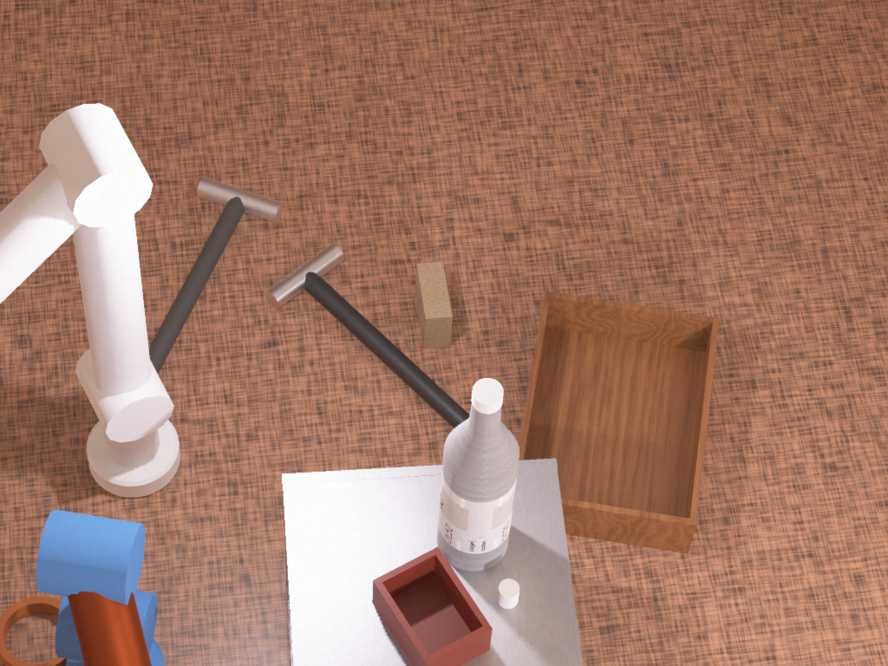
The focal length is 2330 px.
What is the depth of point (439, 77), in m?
3.151
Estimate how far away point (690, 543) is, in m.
2.747
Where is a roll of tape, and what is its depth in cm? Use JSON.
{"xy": [19, 613], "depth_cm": 267.9}
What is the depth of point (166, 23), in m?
3.183
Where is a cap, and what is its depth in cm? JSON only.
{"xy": [508, 593], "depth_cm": 242.3}
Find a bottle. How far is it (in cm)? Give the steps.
Location: (478, 484)
Opposite edges: (442, 471), (516, 477)
Apparent size = √((516 - 442)² + (477 - 471)²) = 74 px
True size ≈ 7.4 cm
Depth = focal length × true size / apparent size = 2330 × 7.4 / 74 = 233.0 cm
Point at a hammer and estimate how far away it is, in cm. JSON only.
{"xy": [362, 329], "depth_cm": 289.6}
